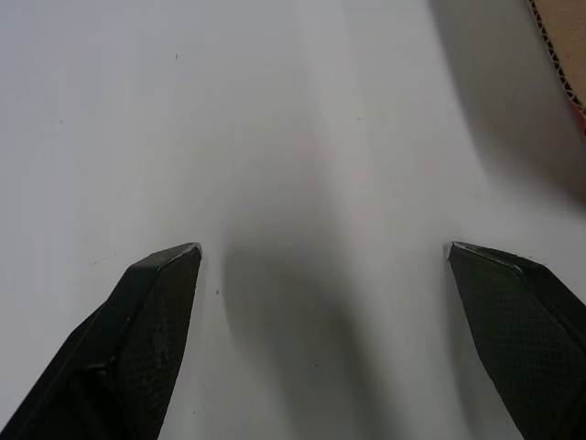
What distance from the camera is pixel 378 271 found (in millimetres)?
102

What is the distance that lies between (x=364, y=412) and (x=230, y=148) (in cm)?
8.8

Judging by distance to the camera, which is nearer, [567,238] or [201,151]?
[567,238]

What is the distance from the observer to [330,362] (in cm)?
9.7

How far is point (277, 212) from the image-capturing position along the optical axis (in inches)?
4.35

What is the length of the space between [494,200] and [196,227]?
90 mm

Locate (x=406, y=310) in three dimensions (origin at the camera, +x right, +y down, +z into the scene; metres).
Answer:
(0.030, 0.024, 0.098)

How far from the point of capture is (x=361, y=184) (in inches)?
4.35

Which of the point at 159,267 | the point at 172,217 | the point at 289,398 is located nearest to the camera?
the point at 159,267

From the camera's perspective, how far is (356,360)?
0.10 meters

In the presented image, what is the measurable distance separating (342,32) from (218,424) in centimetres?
13.2

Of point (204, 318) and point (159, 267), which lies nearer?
point (159, 267)

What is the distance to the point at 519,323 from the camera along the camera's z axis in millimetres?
70

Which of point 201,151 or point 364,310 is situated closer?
point 364,310

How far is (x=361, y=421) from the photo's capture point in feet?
0.30

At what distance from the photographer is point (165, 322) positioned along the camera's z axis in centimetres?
7.3

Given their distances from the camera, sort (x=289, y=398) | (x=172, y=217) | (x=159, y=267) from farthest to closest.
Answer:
(x=172, y=217) → (x=289, y=398) → (x=159, y=267)

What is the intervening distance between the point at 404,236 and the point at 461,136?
3.8cm

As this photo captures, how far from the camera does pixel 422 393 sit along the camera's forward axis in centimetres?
9.2

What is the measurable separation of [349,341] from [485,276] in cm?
3.9

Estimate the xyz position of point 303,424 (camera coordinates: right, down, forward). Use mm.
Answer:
(2, 53, 94)

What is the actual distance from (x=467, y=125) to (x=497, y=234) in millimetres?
36

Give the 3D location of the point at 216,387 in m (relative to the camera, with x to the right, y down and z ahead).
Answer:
(-0.022, 0.046, 0.099)
